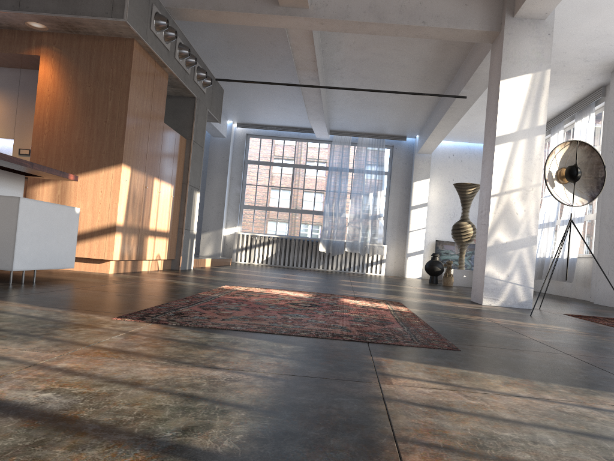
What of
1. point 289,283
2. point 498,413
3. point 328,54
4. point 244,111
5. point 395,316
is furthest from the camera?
point 244,111

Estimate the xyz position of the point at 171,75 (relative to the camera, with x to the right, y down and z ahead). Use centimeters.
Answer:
(-218, -230, 733)

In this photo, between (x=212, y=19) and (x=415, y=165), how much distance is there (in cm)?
894

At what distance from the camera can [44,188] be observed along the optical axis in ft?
20.0

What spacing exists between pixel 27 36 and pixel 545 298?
866 centimetres

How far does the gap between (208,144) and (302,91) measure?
6.15 m

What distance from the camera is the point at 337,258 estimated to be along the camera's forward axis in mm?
14952

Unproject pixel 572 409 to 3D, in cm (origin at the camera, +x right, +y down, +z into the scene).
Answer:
(78, 54, 170)

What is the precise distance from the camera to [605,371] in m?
2.45

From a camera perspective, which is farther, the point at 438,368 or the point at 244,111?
the point at 244,111

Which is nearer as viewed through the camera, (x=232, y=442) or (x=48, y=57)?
(x=232, y=442)

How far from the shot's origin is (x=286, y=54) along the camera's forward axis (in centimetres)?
960

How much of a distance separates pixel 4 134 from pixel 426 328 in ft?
19.8

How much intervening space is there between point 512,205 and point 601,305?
12.0ft

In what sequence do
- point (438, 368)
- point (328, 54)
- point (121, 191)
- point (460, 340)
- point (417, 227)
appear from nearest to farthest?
point (438, 368)
point (460, 340)
point (121, 191)
point (328, 54)
point (417, 227)

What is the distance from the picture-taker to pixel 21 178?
15.8 feet

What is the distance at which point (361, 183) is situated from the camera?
1508 centimetres

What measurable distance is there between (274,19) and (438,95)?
3.58m

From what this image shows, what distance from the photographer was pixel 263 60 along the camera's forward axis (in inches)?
392

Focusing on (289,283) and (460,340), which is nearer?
(460,340)

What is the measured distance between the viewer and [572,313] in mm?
6235

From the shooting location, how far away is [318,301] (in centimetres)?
470

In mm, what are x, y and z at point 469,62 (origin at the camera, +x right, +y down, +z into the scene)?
(2300, -2954, 8723)
